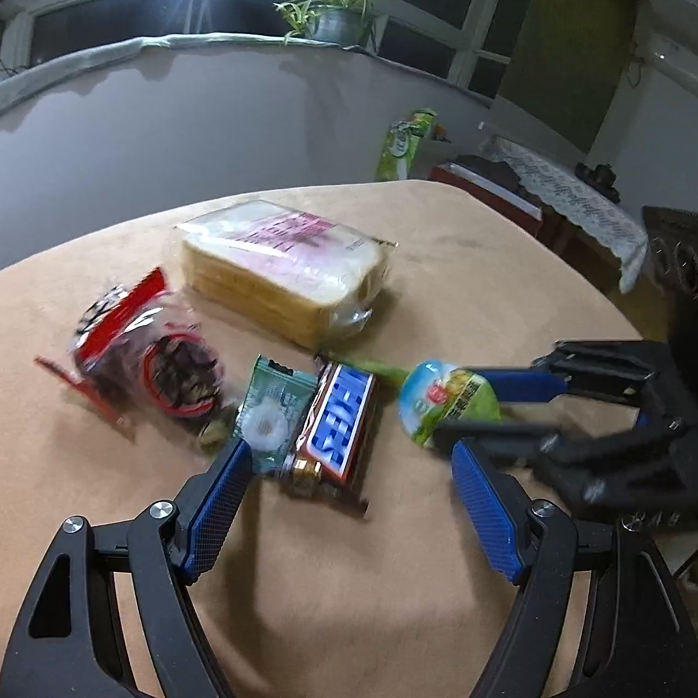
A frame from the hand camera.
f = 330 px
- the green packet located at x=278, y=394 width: 0.9 inches
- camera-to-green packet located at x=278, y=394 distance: 4.8 inches
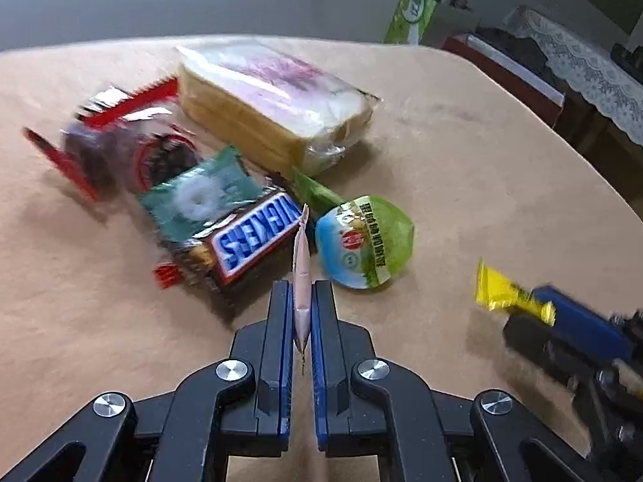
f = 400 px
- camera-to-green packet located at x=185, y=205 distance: 6.0 inches
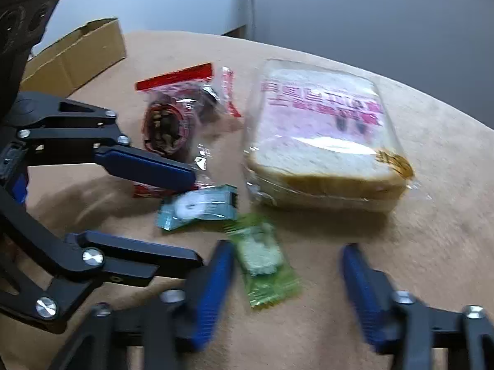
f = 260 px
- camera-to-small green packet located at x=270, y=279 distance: 4.5 inches
